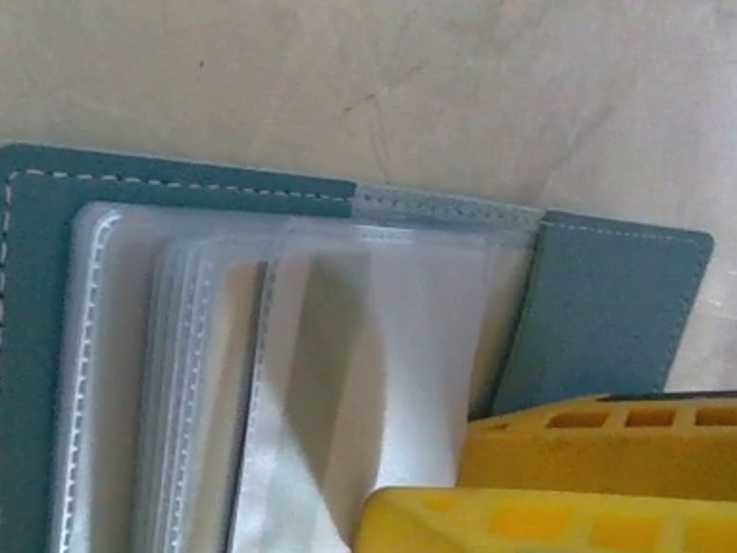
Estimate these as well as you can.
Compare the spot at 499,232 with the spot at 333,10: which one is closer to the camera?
The spot at 333,10.

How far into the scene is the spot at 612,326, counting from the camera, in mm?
~180 mm.

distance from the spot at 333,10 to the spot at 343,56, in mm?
~6 mm.

